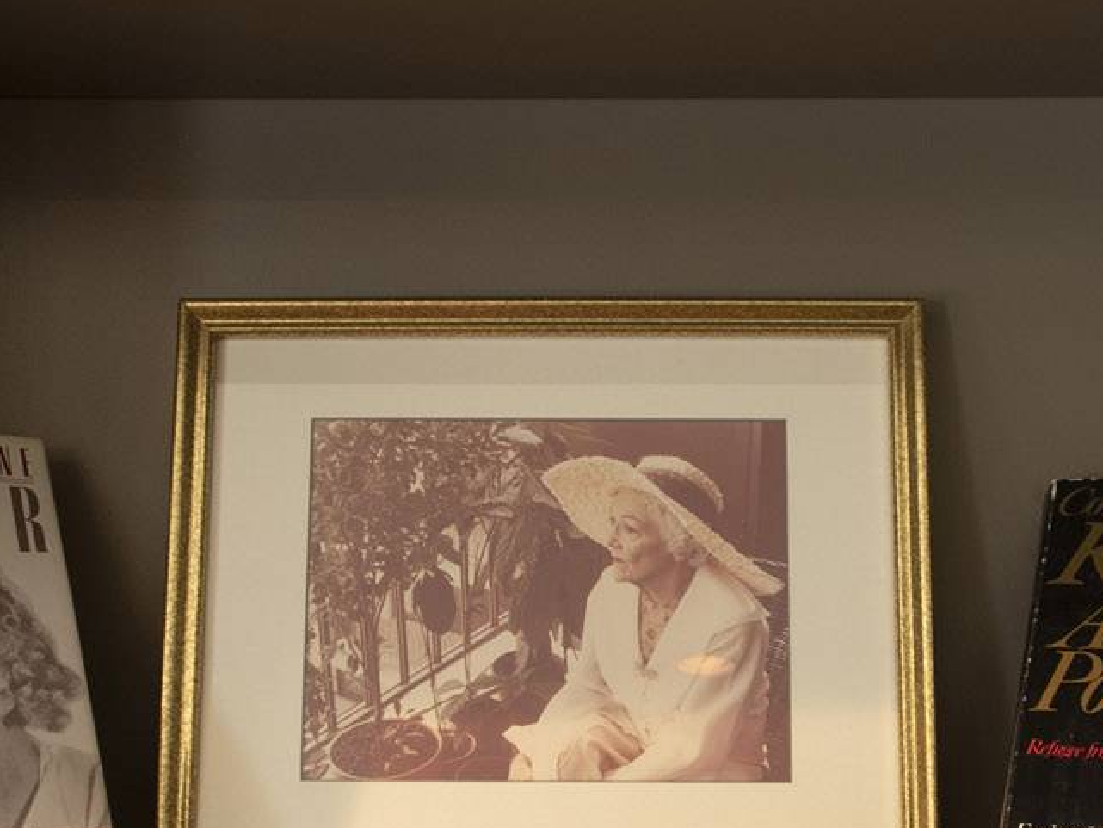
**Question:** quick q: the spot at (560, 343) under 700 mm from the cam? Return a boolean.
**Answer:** false

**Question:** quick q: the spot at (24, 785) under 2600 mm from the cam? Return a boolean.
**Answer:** true

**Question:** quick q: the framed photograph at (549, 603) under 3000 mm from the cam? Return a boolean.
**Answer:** true

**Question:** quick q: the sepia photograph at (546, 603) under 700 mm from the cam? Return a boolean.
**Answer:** false

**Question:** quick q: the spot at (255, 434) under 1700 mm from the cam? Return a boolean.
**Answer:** true

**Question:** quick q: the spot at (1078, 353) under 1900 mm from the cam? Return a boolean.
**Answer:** true

